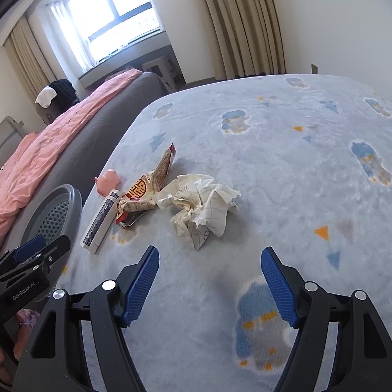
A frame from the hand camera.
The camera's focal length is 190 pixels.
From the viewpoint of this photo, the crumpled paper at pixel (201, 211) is 15.4 centimeters away.
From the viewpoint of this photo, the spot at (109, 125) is 63.2 centimeters away.
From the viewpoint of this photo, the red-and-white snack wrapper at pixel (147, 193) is 23.8 centimeters away.
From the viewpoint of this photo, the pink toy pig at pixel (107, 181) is 26.6 centimeters away.
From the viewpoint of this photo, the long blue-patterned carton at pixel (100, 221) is 23.0 centimeters away.
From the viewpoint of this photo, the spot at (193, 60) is 154.2 centimeters away.
